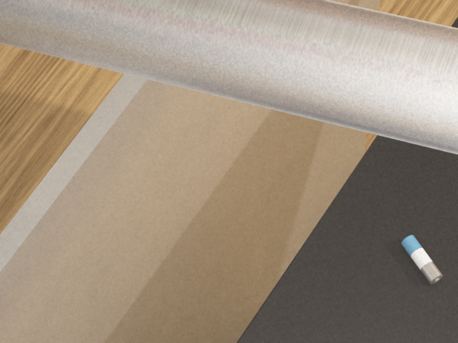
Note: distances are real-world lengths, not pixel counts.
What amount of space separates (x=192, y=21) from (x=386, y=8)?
1.61 metres

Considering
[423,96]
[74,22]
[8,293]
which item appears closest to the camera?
[423,96]

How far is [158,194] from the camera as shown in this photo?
5.187ft

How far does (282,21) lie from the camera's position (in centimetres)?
96.9

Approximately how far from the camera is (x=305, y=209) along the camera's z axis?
7.115 ft

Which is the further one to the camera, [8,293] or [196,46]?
[8,293]

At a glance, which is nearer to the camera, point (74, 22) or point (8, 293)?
point (74, 22)

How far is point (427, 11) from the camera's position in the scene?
2555 mm

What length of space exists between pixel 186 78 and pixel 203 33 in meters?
0.03

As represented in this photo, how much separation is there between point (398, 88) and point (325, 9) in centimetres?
7.0

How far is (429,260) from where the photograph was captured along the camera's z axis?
1.56m

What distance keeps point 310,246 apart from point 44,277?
29.4 centimetres

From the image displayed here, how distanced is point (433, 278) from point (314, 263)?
11.5 centimetres

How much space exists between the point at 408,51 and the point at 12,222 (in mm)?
497

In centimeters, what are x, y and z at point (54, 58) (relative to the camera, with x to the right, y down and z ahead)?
(-27.0, -17.5, 253.3)

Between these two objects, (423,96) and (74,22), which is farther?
(74,22)

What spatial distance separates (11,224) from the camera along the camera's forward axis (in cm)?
133.8

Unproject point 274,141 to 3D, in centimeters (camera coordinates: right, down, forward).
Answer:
(5.2, -3.5, 186.0)

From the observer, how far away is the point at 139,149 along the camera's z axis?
1470 millimetres

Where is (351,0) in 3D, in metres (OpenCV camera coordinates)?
(0.138, -0.194, 1.852)

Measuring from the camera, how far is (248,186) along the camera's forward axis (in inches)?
73.18

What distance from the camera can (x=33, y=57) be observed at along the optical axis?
8.316 feet

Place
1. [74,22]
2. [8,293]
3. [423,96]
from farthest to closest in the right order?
[8,293]
[74,22]
[423,96]
